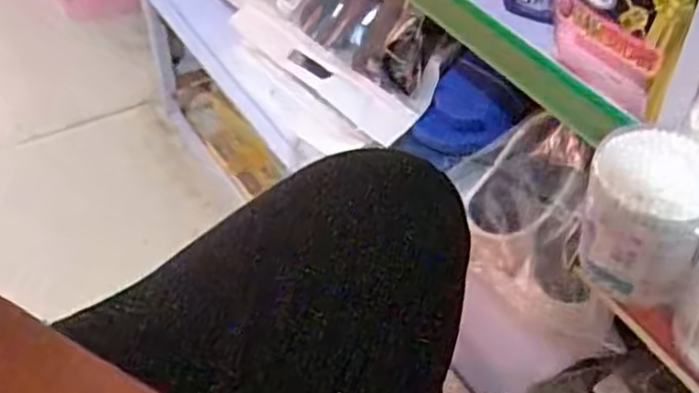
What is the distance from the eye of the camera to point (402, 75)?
82.1 cm

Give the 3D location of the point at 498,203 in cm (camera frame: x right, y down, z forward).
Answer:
(15.5, 0.7, 73.5)

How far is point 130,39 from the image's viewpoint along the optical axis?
1.59m

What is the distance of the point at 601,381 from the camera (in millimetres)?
573

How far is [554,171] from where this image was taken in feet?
2.33

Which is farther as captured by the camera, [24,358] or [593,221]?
[593,221]

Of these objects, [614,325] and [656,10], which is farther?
[614,325]

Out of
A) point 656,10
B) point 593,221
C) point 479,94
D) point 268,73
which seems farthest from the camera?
point 268,73

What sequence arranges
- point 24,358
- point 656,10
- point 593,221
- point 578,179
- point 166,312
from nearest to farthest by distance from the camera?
point 24,358 → point 593,221 → point 656,10 → point 166,312 → point 578,179

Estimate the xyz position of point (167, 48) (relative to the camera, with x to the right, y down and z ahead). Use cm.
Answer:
(-32.1, -26.7, 133.3)

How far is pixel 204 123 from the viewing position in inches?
52.29

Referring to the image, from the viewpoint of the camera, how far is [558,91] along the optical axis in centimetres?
55.1

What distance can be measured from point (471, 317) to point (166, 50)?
0.85 metres

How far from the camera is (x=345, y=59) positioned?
0.87 meters

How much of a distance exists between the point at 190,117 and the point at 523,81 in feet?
2.87

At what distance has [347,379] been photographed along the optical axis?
48.3 centimetres

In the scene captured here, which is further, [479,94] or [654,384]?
[479,94]

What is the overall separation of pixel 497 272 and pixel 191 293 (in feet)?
1.11

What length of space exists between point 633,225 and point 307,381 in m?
0.24

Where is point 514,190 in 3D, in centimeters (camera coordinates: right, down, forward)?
(17.0, -0.7, 73.0)

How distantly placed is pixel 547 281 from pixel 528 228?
5.8 cm

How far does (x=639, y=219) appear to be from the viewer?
35.3 cm

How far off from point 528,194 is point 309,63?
1.030ft
